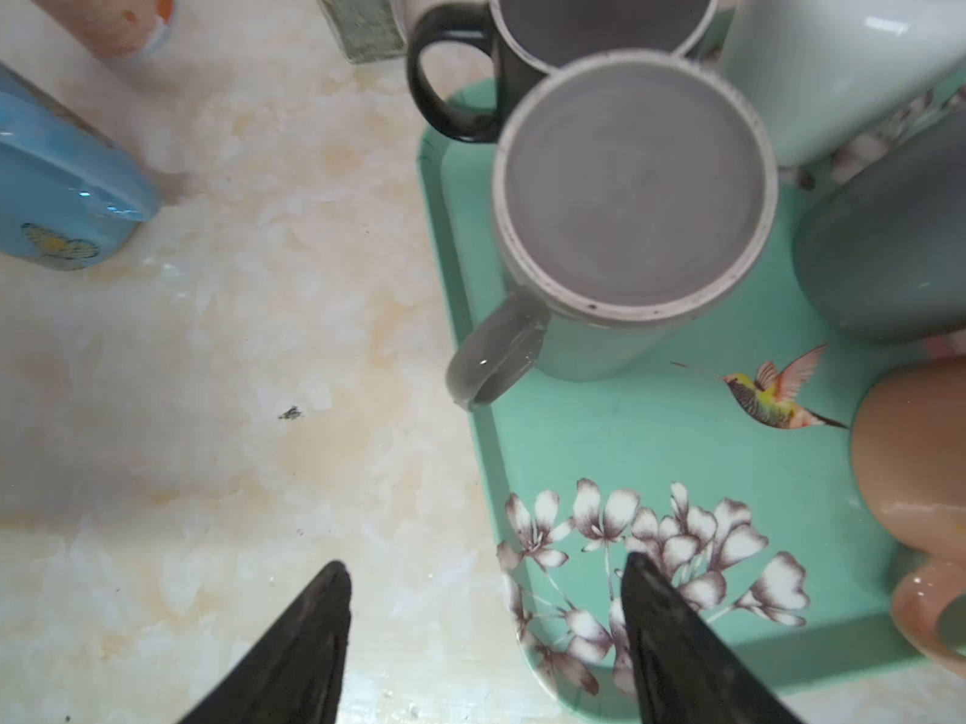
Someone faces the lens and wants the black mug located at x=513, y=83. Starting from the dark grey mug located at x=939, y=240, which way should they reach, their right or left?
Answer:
right
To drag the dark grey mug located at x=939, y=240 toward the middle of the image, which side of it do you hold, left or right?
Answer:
left
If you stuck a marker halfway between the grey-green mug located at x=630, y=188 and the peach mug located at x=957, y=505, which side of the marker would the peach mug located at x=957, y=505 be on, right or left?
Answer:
right
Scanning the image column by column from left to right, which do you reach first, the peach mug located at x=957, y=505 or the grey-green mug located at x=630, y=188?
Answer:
the grey-green mug
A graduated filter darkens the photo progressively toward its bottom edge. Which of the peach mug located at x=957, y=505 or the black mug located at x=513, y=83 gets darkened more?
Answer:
the peach mug
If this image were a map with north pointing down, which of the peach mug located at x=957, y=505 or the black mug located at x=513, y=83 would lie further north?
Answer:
the peach mug
